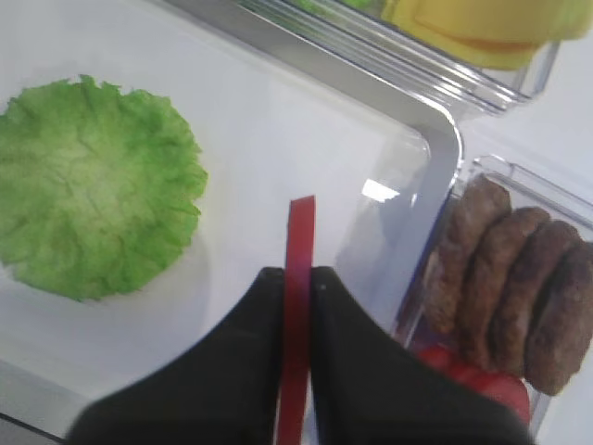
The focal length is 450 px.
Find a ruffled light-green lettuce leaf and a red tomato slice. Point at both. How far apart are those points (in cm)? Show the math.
Ruffled light-green lettuce leaf: at (104, 178), depth ≈ 24.7 cm
Red tomato slice: at (439, 357), depth ≈ 24.5 cm
Offset across the image ≈ 20.5 cm
Depth offset = 24.7 − 24.5 = 0.2 cm
Straight-line distance = √(offset across the image² + depth offset²) = √(20.5² + 0.2²) = 20.5 cm
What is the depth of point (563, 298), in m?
0.230
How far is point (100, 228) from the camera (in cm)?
24.4
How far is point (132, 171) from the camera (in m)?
0.249
